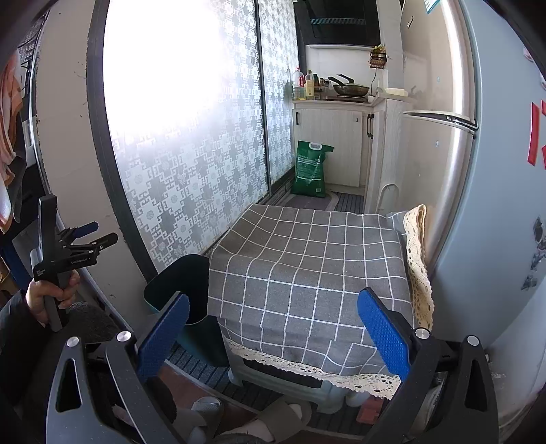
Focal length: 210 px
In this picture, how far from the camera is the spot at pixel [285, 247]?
About 34.5 centimetres from the camera.

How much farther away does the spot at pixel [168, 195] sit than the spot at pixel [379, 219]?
25.0 centimetres.

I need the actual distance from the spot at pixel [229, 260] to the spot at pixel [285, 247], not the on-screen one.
Best guess: 9.7 centimetres.

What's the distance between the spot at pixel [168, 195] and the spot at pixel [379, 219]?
Around 60.3 centimetres, point to point.

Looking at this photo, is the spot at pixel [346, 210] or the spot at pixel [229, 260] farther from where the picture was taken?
The spot at pixel [346, 210] sits farther back.

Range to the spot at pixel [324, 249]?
About 33.4 centimetres from the camera.

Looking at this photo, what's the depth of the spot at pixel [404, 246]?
It's 30.5 centimetres away.

